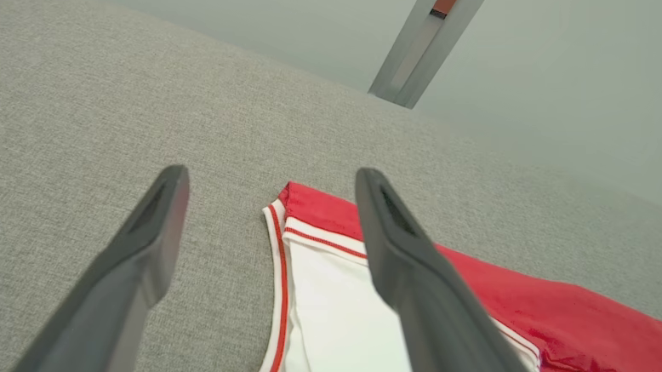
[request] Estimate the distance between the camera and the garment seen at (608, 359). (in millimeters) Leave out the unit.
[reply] 299
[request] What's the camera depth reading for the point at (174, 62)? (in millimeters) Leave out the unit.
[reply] 362
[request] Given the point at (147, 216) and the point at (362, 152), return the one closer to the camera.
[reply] point at (147, 216)
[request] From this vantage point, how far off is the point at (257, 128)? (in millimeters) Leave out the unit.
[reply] 333
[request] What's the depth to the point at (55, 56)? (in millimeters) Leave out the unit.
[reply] 300
